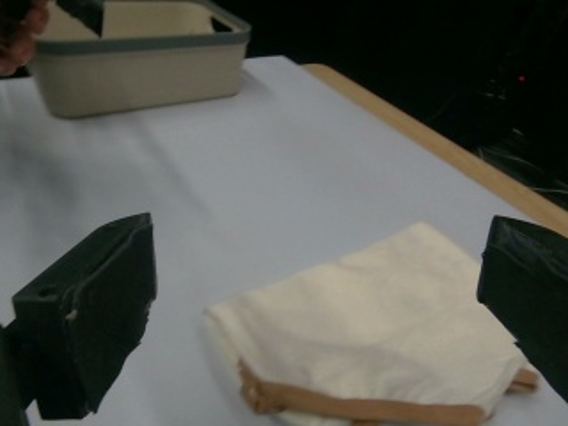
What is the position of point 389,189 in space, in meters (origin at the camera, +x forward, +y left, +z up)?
(0.422, -0.115, 0.026)

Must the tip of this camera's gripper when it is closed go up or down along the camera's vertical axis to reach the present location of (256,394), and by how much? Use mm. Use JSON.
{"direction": "down", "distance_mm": 98}

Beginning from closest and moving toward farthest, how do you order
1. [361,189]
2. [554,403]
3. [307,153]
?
[554,403]
[361,189]
[307,153]

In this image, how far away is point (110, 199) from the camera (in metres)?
0.344

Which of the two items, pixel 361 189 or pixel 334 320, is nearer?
pixel 334 320

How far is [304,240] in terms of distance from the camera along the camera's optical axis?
1.118ft

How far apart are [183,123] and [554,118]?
1.857 meters

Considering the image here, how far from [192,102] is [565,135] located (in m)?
1.831

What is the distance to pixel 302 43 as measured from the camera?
1339 mm

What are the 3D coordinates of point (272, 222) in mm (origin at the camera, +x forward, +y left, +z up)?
(352, 10, -9)

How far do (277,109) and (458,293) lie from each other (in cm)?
34.1

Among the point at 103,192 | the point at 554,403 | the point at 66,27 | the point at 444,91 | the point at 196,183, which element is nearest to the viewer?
the point at 554,403

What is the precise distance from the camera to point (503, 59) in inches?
64.37

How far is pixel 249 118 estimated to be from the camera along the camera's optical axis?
50.0 cm

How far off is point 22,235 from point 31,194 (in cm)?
5.2

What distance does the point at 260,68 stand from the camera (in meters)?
0.640

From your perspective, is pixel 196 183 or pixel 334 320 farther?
pixel 196 183

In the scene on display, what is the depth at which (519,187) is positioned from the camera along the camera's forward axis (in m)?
0.503

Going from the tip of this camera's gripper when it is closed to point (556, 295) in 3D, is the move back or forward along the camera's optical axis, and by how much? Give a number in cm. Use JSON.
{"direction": "back", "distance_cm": 4.1}

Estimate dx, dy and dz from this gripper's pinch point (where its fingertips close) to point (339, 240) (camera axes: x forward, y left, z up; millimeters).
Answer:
(235, -43, -18)

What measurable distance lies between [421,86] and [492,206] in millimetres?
1292

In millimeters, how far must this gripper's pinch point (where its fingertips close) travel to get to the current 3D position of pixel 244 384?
154

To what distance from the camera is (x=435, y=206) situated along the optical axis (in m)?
0.409

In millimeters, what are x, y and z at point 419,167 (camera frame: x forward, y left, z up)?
(467, -164, 55)

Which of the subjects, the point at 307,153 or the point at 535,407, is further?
the point at 307,153

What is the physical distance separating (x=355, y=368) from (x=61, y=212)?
0.266 meters

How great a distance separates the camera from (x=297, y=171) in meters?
0.423
